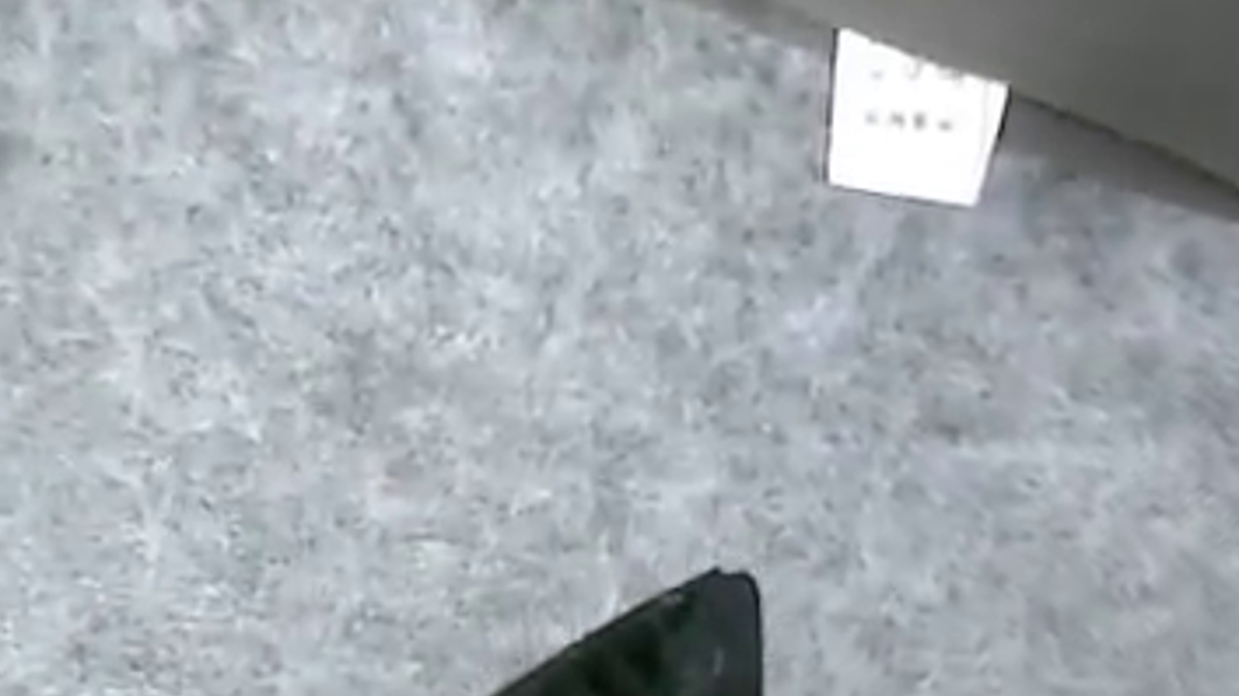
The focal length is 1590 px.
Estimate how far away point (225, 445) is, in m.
0.184
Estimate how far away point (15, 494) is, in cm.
18.9
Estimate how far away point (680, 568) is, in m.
0.189
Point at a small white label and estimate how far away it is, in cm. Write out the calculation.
Position in the image: (915, 113)
Edge pixels: (830, 107), (999, 135)
Size in the image = sqrt((999 - 830)^2 + (135 - 107)^2) = 171 px
True size ≈ 1.6 cm
Depth = focal length * true size / size in the image = 1590 * 1.6 / 171 = 14.9 cm
